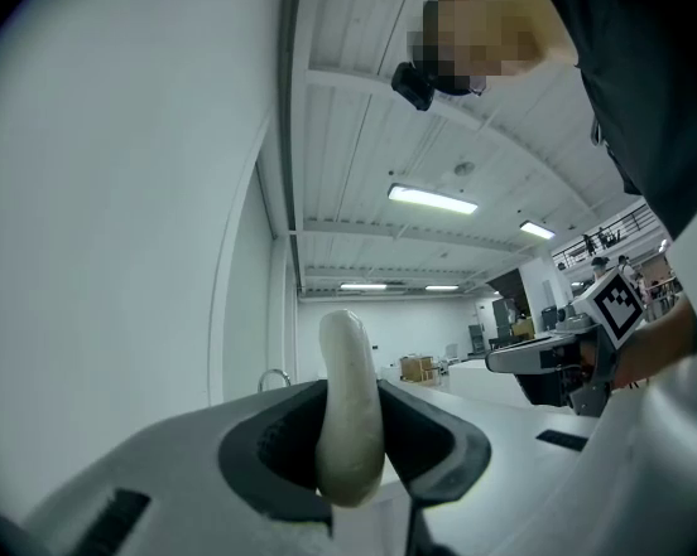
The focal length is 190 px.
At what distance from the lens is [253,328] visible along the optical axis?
1479 millimetres

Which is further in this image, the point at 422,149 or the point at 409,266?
the point at 409,266

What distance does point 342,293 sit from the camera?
234.68 inches

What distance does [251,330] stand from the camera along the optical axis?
1.44 meters

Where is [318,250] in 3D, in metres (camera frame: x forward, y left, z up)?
(3.864, 0.609, 0.574)

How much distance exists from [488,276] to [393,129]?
220.84 inches

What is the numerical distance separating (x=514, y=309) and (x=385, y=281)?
4401mm

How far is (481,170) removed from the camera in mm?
1968

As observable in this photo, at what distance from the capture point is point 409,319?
598.0 cm

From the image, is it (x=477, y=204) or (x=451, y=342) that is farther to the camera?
(x=451, y=342)

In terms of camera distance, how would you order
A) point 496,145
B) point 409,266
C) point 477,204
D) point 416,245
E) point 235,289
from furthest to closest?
point 409,266 > point 416,245 > point 477,204 > point 496,145 > point 235,289

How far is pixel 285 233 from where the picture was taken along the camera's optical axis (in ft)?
8.58

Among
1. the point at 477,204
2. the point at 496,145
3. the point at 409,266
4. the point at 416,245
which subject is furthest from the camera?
the point at 409,266

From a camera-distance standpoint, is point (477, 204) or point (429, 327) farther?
point (429, 327)

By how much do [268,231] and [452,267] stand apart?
4.80 metres

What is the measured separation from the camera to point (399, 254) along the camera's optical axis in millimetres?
4153

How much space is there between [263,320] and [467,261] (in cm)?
497.4

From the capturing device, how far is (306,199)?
2474mm

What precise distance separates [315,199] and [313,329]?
166.77 inches

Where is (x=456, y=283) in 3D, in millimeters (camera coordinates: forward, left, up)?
(5419, -3340, -134)

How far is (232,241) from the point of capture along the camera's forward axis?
634 millimetres

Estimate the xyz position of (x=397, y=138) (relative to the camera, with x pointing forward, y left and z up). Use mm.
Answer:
(1678, -490, 1439)

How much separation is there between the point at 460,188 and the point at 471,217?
872 mm
